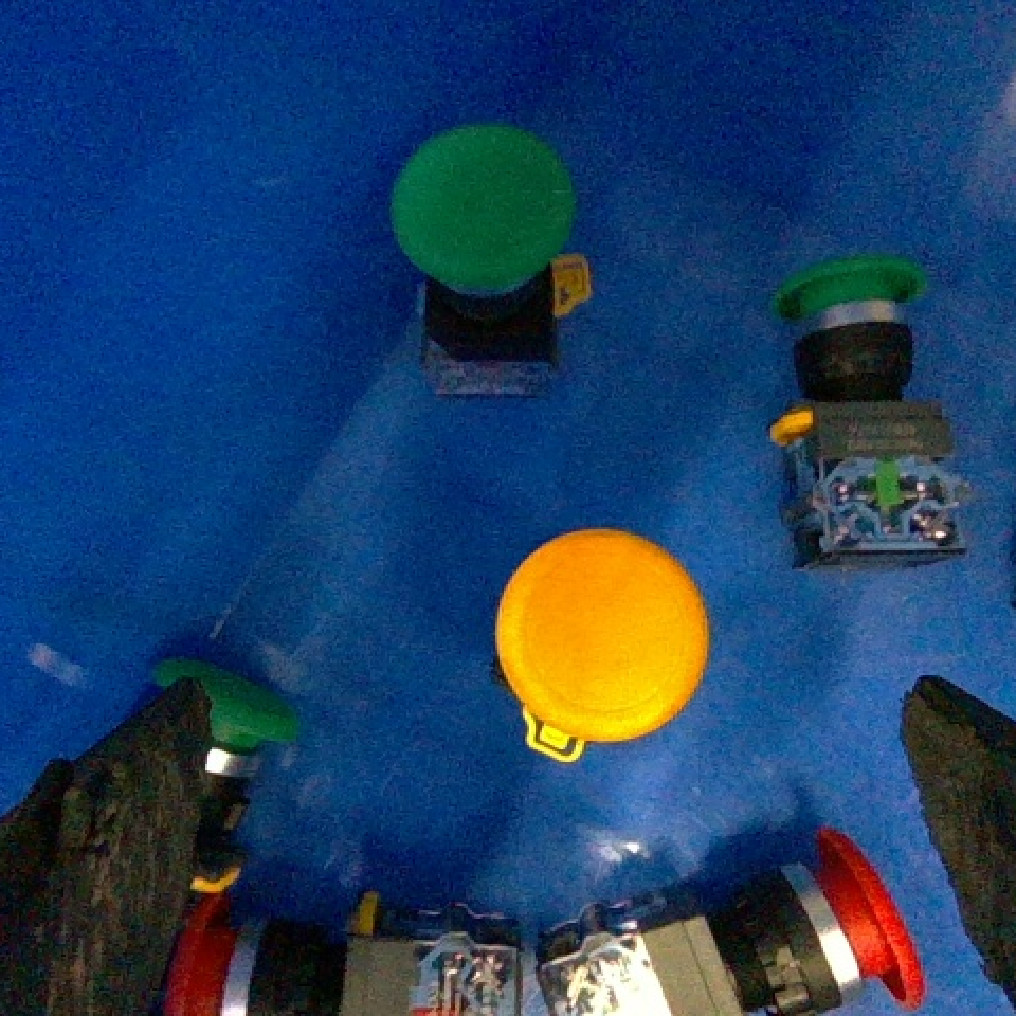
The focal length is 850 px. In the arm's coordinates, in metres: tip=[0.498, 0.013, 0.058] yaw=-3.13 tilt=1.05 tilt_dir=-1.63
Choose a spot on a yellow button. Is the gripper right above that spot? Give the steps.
Yellow button: at (602, 623)
Where the gripper would land: (432, 852)
Error right in the image ≈ 0.021 m
Error up in the image ≈ 0.029 m
Image right, in the arm's axes = (cos(yaw), sin(yaw)) = (cos(-3.13), sin(-3.13)) = (-1.000, -0.012)
Image up, in the arm's axes = (-sin(yaw), cos(yaw)) = (0.012, -1.000)
Move = error right × image right + error up × image up = 0.021 × (-1.000, -0.012) + 0.029 × (0.012, -1.000) = (-0.021, -0.029) m
Target = tip + move = (0.498, 0.013) + (-0.021, -0.029) = (0.477, -0.016) m
Length of the move = √((-0.021)² + (-0.029)²) = 0.036 m
Lined up (within 0.02 m)? 0.036 ≥ 0.02, so no
